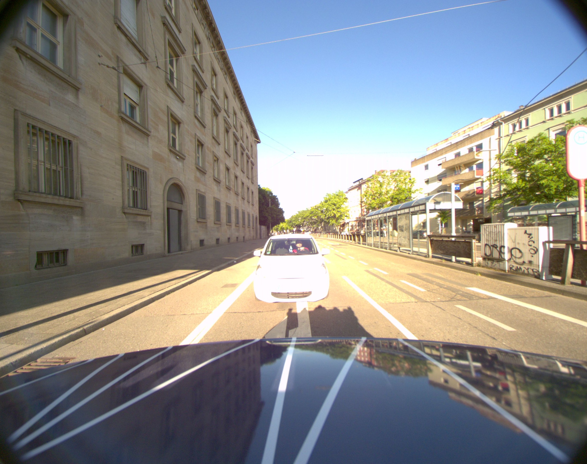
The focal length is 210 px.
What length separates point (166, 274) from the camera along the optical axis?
318 inches

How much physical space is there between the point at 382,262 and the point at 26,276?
12.6 metres

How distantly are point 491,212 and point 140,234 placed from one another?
40.3 metres

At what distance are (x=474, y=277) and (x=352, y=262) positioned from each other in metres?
4.84

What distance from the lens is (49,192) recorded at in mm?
6483

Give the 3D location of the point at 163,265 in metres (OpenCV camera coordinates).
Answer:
(-6.15, 1.48, 9.69)

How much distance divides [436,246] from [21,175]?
1417cm

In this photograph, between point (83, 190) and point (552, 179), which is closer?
point (83, 190)

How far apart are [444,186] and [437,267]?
35.9m

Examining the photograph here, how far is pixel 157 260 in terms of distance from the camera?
1098 cm

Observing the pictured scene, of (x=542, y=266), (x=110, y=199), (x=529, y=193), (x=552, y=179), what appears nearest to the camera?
(x=542, y=266)

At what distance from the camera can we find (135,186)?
10096mm

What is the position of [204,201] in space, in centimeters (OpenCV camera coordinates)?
(-732, -269, 1671)

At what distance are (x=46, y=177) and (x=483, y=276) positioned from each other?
13.9 m

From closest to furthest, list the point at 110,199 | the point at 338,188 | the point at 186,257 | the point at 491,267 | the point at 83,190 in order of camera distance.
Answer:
1. the point at 491,267
2. the point at 83,190
3. the point at 110,199
4. the point at 186,257
5. the point at 338,188

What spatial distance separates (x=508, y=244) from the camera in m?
5.96

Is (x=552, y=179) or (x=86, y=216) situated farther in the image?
(x=552, y=179)

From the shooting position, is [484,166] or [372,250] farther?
[484,166]

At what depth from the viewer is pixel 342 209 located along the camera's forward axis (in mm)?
63060

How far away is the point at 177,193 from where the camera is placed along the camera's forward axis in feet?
44.0

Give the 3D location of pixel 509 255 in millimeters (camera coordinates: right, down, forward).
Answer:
(6197, 600, 5956)

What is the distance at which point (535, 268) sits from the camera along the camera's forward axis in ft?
17.4

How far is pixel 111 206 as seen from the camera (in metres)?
8.36
